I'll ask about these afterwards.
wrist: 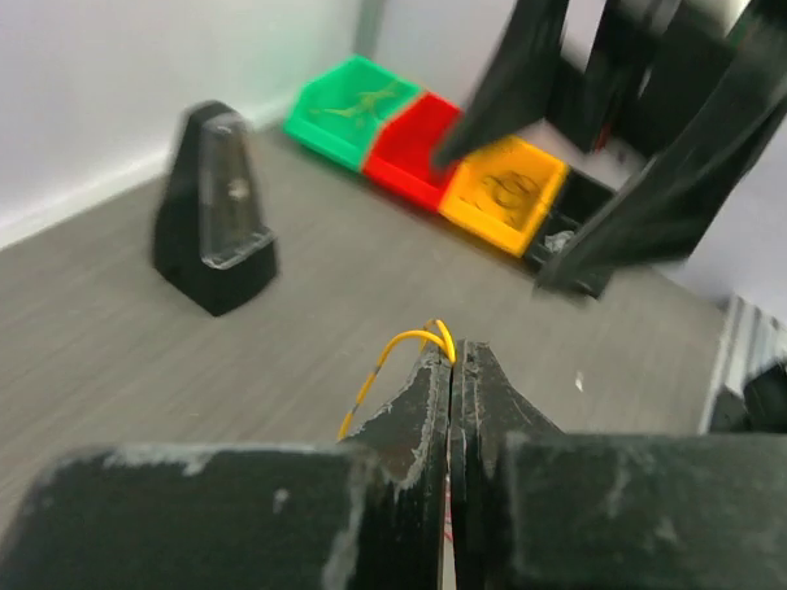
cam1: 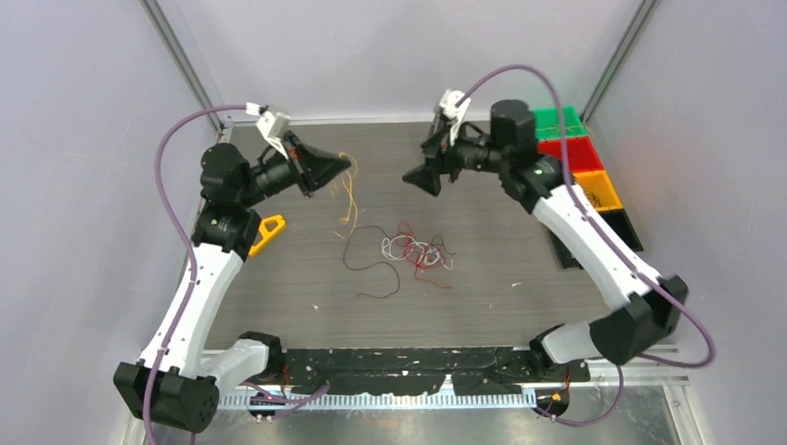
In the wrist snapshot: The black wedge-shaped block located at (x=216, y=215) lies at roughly 50.8 cm from the camera.
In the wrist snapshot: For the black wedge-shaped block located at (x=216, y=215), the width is 10.7 cm.
